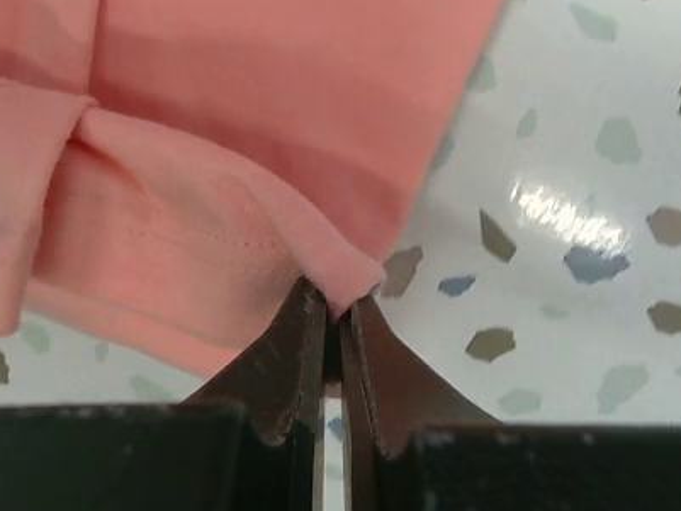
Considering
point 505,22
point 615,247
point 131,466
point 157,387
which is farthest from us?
point 157,387

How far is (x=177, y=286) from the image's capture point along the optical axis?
0.158 m

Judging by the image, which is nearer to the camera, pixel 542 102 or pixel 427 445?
pixel 427 445

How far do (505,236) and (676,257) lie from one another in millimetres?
51

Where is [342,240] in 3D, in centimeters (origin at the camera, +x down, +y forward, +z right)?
(-0.3, 13.5, 0.0)

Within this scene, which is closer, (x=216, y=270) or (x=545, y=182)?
(x=216, y=270)

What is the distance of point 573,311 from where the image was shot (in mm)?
211

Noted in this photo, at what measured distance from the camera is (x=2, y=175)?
14.4 centimetres

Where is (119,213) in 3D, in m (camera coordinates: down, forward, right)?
(-0.010, 0.159, -0.053)

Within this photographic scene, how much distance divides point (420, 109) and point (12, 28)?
11.8 centimetres

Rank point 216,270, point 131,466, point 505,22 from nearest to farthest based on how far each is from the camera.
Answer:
1. point 131,466
2. point 216,270
3. point 505,22

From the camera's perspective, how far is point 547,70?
0.180m

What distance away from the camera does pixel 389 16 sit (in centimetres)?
17.3

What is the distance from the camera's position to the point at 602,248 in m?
0.200

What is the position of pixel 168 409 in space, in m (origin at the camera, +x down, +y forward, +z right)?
(0.008, 0.034, -0.009)

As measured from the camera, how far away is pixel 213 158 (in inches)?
5.63

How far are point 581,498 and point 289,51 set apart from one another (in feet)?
0.544

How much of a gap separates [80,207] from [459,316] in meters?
0.120

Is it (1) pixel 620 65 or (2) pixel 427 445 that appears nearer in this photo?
(2) pixel 427 445

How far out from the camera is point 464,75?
178 millimetres

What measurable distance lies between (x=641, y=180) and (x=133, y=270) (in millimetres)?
141

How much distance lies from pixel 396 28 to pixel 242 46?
1.70 inches

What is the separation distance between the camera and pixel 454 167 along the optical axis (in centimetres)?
19.6
